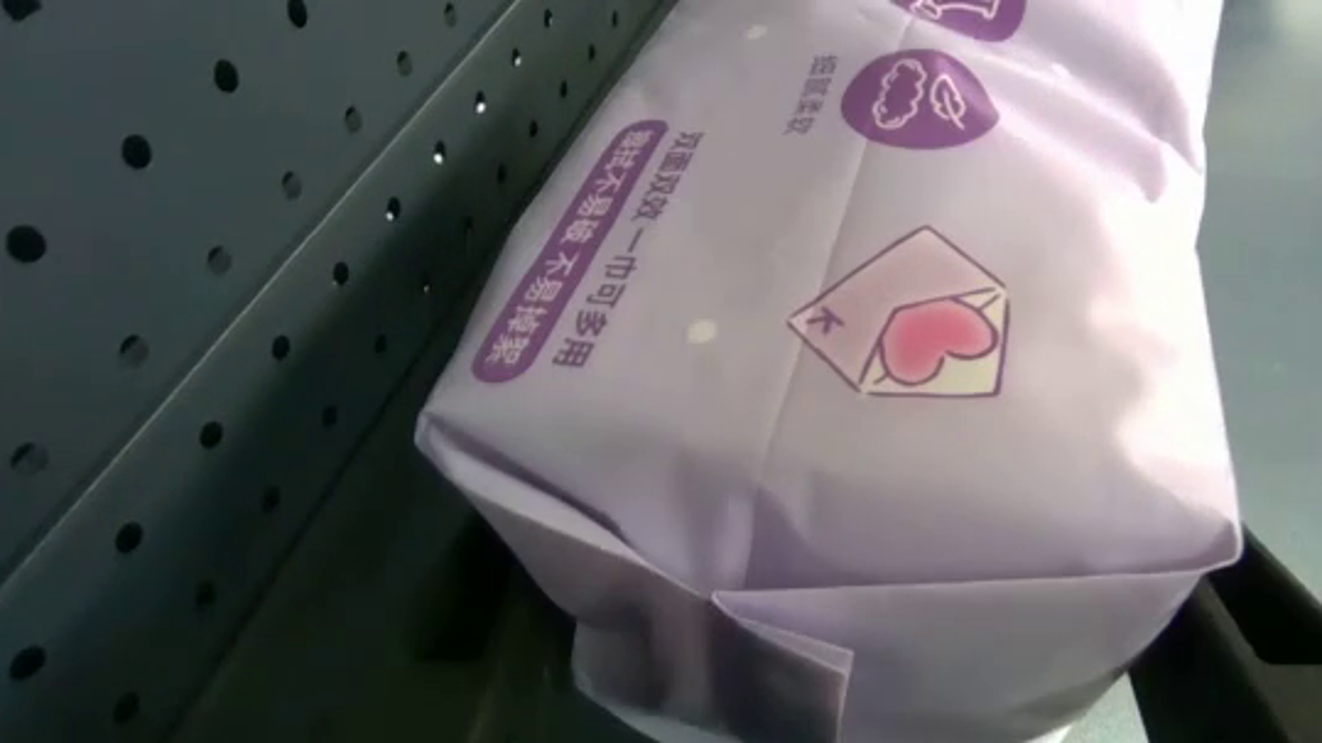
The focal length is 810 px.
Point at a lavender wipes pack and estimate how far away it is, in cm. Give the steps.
Position in the image: (822, 418)
Opposite edges: (417, 436), (1219, 406)
Span in pixels = sqrt((1219 - 417)^2 + (436 - 406)^2) = 803 px
Actual span ≈ 8.1 cm
Distance from the camera = focal length * actual span / span in pixels = 810 * 8.1 / 803 = 8.2 cm
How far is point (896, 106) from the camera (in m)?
0.105
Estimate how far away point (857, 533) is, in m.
0.074
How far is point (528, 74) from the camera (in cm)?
24.4
